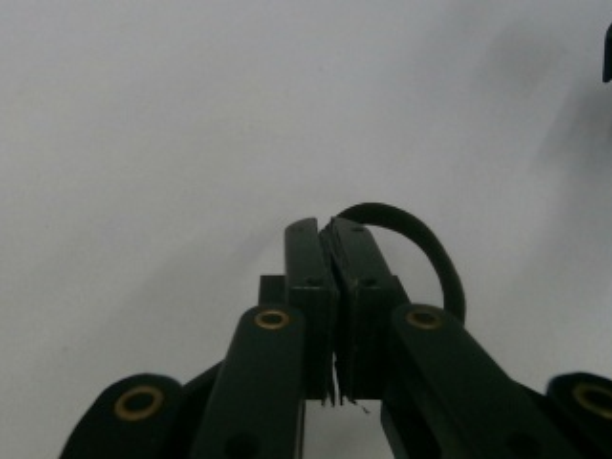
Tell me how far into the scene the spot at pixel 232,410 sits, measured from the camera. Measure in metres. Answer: Looks like 0.052 m.
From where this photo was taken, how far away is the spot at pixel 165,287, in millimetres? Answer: About 139 mm.
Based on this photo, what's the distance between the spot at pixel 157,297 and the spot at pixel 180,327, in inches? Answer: I'd say 0.5 in.
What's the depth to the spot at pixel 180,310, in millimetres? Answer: Depth: 136 mm.
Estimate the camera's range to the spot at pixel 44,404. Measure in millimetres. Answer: Roughly 119 mm.
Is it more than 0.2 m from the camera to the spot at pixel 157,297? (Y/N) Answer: N
